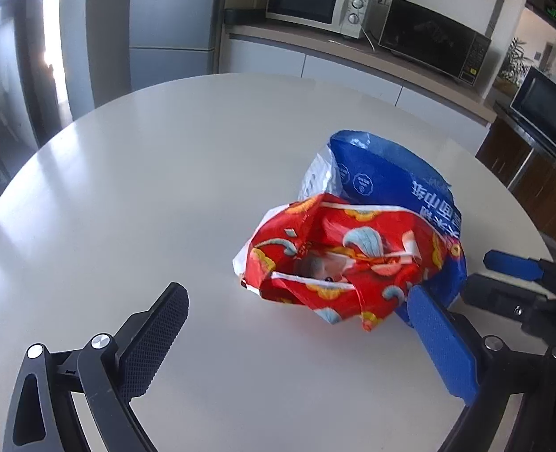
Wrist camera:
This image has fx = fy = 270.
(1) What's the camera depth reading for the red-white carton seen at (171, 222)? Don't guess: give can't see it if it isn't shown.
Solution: can't see it
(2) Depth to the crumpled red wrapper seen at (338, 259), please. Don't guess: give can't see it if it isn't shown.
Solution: About 157 mm.
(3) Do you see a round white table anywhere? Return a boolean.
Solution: True
